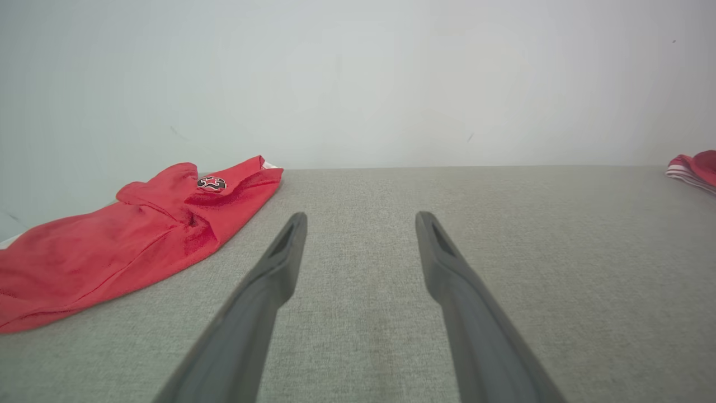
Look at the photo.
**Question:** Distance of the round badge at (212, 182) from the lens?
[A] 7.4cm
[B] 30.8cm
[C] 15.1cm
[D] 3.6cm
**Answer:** [B]

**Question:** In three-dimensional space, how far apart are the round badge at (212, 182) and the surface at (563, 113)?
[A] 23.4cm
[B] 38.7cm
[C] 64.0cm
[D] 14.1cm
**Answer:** [C]

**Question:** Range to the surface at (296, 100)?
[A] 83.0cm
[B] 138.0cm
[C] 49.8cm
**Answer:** [C]

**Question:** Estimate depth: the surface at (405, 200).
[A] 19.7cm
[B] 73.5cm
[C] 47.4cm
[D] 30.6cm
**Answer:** [D]

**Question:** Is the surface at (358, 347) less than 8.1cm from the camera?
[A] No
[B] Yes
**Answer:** [A]

